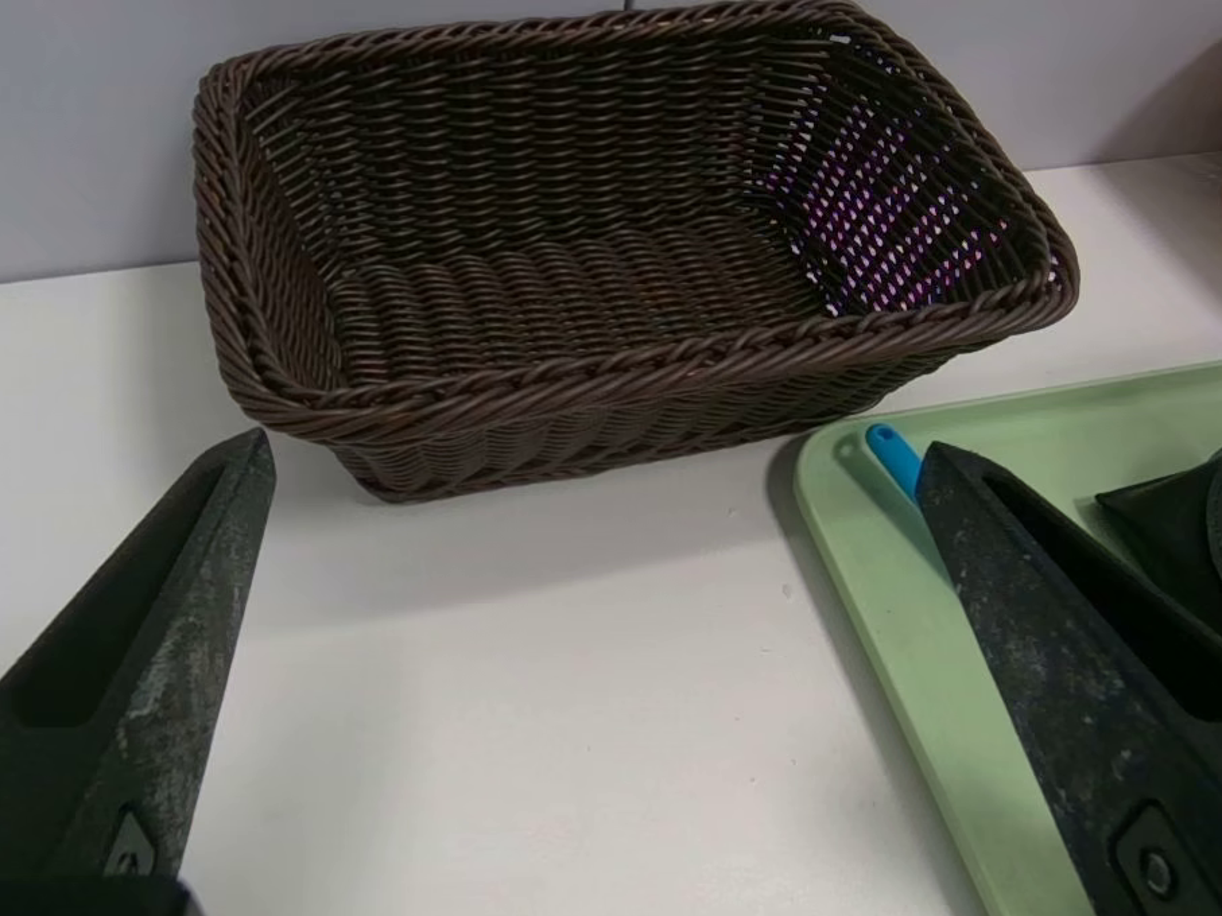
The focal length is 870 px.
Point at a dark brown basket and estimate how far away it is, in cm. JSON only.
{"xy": [597, 240], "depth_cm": 43.2}
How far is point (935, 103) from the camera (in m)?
0.350
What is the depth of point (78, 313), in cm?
41.2
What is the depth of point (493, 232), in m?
0.422
